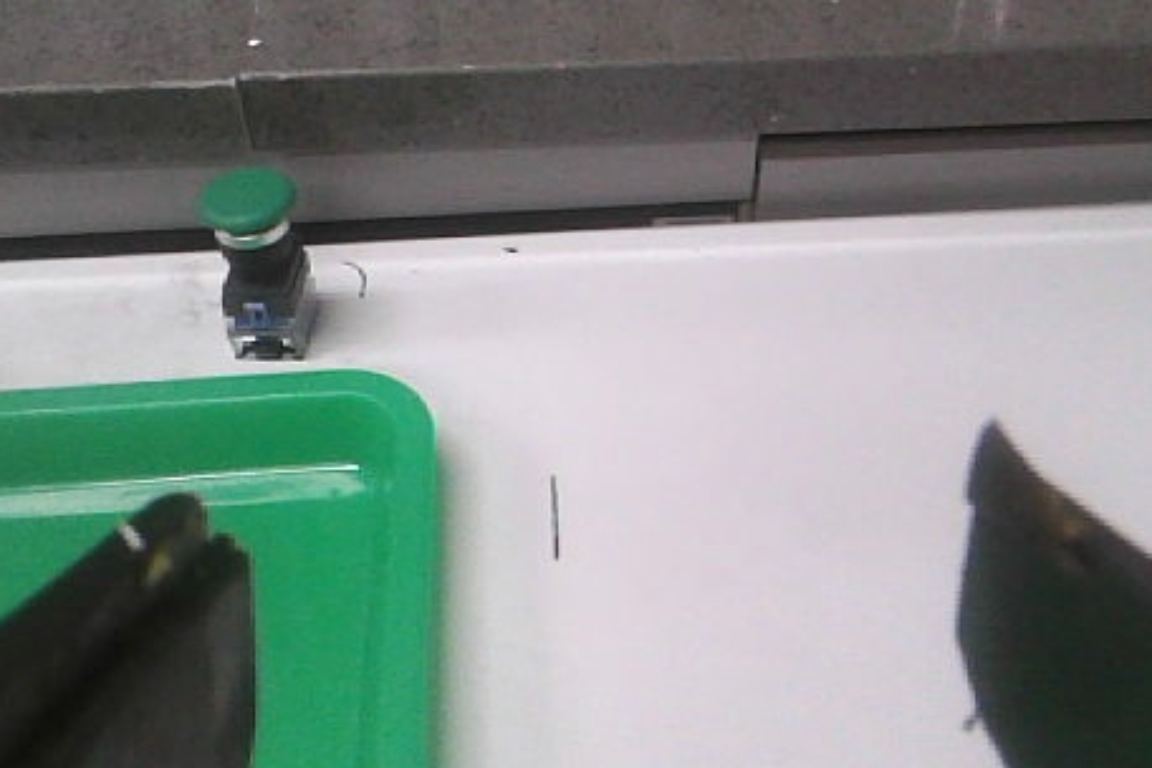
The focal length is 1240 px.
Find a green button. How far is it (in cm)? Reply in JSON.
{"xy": [251, 200], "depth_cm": 49.1}
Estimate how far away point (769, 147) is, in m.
0.58
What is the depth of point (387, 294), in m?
0.56
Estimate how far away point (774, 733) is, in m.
0.39
